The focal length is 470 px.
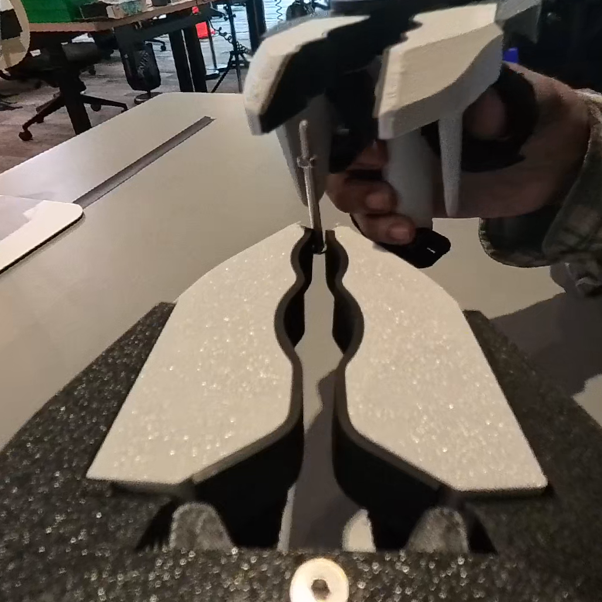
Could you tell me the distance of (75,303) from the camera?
0.379 m

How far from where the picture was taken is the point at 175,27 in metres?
2.546

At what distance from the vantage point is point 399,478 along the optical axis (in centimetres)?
6.8

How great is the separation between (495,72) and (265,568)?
13.6 centimetres

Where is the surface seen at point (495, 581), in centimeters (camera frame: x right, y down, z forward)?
(2.1, 3.0, 5.2)

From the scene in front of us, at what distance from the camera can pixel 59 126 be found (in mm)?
3186

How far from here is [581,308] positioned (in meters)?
0.322

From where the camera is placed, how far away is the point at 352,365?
0.271ft

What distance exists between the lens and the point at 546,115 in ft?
0.694

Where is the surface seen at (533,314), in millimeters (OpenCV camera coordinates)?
(164, 8, 322)

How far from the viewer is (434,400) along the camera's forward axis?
76 mm

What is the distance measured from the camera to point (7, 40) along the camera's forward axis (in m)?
0.436

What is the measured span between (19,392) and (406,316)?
0.295 meters

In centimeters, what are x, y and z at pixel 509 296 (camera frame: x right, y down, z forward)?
(15.5, -0.5, 33.9)
